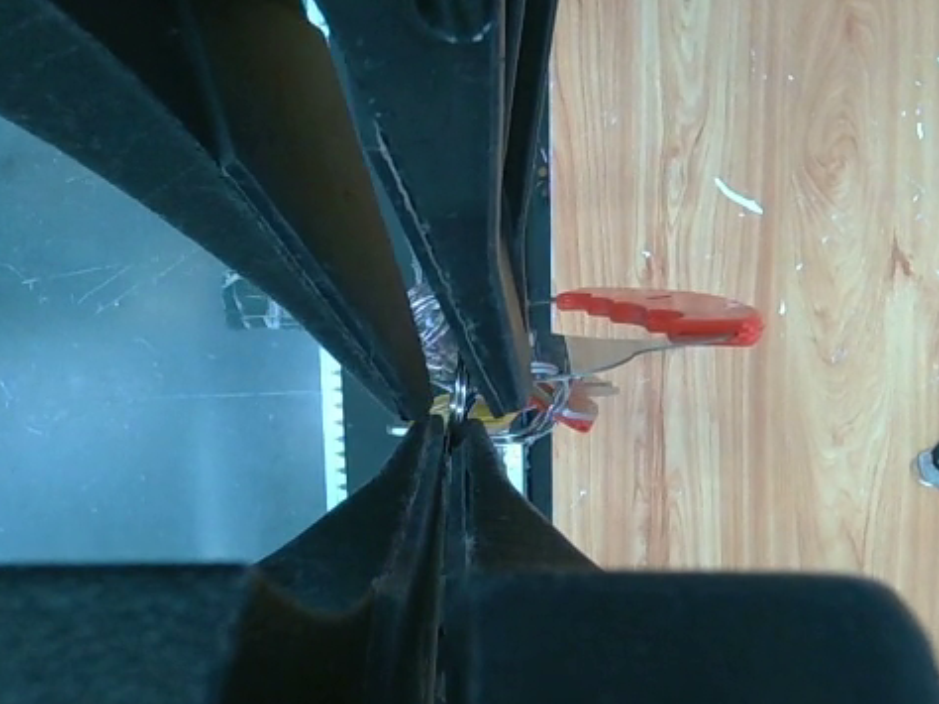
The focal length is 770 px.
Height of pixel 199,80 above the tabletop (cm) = 39.8
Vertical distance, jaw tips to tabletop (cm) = 33.2
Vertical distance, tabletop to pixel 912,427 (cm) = 0.0
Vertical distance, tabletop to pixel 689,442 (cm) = 0.0
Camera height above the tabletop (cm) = 47.6
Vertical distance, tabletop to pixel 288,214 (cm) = 38.4
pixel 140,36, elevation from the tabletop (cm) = 40.5
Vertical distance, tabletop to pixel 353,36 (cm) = 40.3
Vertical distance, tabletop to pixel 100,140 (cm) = 40.0
